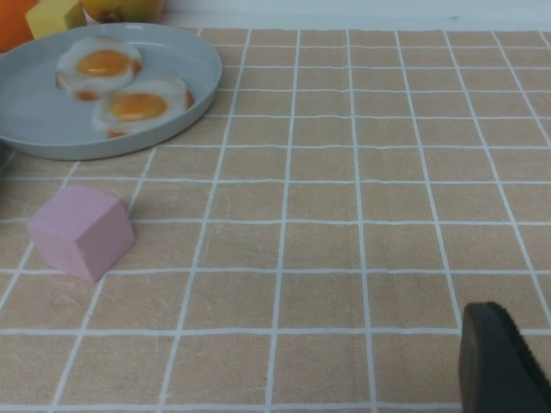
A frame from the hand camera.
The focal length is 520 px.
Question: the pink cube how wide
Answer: The pink cube is approximately 5.4cm in width.

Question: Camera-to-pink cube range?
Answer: The distance from the camera to the pink cube is 26.5cm.

